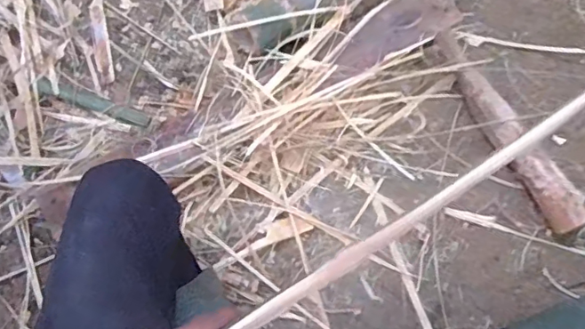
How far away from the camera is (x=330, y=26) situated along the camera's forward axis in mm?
854

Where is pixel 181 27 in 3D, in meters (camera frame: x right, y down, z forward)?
(-0.185, -0.225, 0.858)

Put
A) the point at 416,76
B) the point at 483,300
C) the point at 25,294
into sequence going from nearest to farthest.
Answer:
1. the point at 25,294
2. the point at 483,300
3. the point at 416,76

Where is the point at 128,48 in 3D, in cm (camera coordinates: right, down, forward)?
(-26.8, -18.8, 83.3)

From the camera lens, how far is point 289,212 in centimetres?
78.2

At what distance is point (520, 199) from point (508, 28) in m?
0.301

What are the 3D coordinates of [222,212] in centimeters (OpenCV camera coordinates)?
(-10.7, 7.1, 77.9)

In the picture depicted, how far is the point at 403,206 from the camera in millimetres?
827

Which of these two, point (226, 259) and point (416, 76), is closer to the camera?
point (226, 259)

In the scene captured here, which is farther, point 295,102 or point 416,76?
point 416,76

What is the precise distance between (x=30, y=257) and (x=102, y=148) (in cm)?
19.1

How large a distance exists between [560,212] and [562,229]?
2.5 cm

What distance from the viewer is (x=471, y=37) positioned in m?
0.949

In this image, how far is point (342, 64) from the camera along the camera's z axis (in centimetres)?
84.0

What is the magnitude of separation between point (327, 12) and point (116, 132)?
378mm

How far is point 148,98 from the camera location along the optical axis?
0.812 meters

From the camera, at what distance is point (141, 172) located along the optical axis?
0.587 metres

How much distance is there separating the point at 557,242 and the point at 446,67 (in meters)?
0.310

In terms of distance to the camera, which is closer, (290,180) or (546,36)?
(290,180)

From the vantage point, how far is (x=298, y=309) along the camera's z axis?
2.441 ft

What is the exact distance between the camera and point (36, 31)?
0.803m

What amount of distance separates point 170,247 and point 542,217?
0.574 m

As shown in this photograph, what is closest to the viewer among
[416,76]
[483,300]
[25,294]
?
[25,294]
